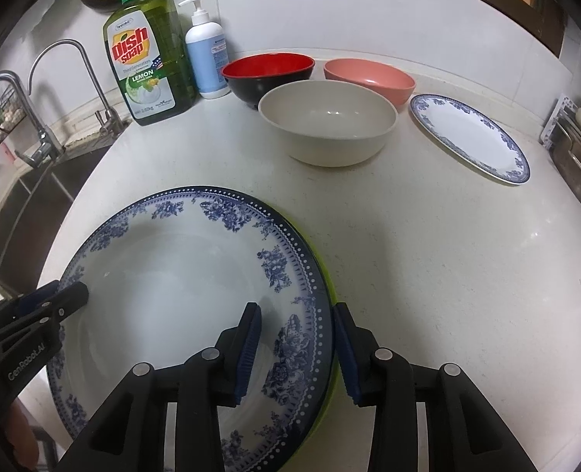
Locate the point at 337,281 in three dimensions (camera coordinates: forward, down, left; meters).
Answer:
(0.154, 0.030, -0.031)

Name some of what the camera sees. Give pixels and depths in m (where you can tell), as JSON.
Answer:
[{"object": "pink bowl", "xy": [369, 77], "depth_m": 0.290}, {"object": "metal rack", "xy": [578, 148]}, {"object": "small blue-bordered plate", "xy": [469, 133], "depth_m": 0.263}, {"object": "red-and-black bowl", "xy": [268, 75]}, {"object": "beige bowl", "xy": [328, 133]}]

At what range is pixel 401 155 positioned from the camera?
0.22 m

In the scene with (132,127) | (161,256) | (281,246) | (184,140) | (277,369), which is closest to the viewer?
(277,369)

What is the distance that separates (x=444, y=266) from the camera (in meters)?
0.15

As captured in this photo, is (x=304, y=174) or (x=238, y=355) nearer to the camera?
(x=238, y=355)

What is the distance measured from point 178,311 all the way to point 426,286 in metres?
0.17

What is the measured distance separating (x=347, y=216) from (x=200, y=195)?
113mm

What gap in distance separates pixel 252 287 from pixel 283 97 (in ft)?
0.64

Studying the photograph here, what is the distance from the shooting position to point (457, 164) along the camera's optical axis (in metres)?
0.22

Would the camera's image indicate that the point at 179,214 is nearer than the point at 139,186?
Yes

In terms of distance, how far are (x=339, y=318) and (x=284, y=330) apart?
29mm

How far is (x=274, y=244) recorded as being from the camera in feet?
0.45

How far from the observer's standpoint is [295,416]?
0.08 m

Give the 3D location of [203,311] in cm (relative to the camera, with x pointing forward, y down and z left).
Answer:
(13.7, 4.7, 5.5)

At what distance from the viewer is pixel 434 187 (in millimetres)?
199

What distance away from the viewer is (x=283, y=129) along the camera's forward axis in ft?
0.54

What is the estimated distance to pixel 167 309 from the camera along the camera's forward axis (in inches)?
5.49
